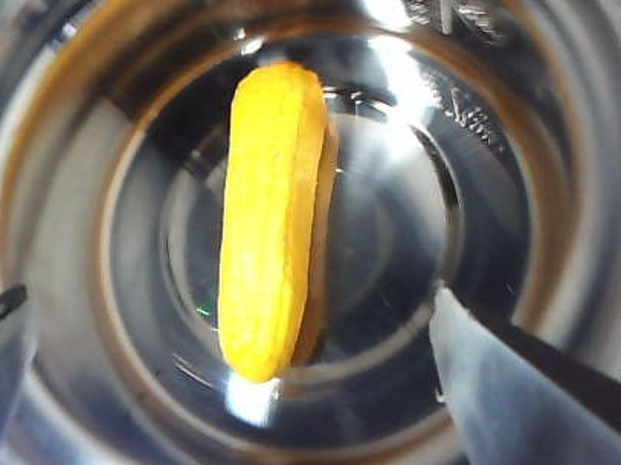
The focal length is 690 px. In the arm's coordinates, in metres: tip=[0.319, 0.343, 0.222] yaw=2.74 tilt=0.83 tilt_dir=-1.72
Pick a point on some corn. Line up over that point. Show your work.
Corn: at (270, 220)
Going straight down, the gripper lands at: (336, 398)
Error right in the picture ≈ -0.015 m
Error up in the picture ≈ 0.060 m
Picture right, in the arm's axes = (cos(yaw), sin(yaw)) = (cos(2.74), sin(2.74)) = (-0.920, 0.391)
Picture up, in the arm's axes = (-sin(yaw), cos(yaw)) = (-0.391, -0.920)
Move = error right × picture right + error up × picture up = -0.015 × (-0.920, 0.391) + 0.060 × (-0.391, -0.920) = (-0.010, -0.061) m
New position = tip + move = (0.319, 0.343) + (-0.010, -0.061) = (0.309, 0.282) m
Length of the move = √((-0.010)² + (-0.061)²) = 0.062 m
Lined up before the move (within 0.02 m)? 0.062 ≥ 0.02, so no
